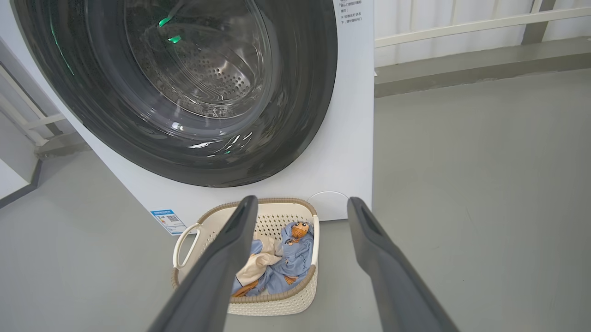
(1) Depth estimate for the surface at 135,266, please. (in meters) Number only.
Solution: 0.612
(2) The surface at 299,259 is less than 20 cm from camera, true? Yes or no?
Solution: No.
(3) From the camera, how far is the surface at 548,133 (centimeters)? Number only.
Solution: 66.4
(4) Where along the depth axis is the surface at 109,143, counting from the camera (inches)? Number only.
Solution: 16.4
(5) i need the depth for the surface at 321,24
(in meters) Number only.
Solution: 0.269
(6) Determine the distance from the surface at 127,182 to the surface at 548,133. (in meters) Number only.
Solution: 1.194
